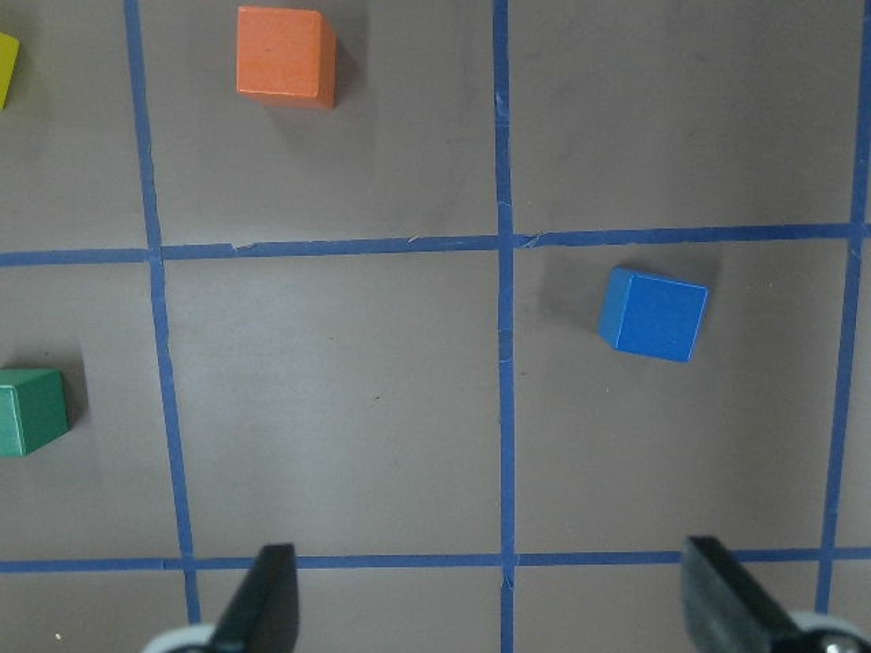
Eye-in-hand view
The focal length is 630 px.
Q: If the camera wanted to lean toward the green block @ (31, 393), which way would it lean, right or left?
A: left
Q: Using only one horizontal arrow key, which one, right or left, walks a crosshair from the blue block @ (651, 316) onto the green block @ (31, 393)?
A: left
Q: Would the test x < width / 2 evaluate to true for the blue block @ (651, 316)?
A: no
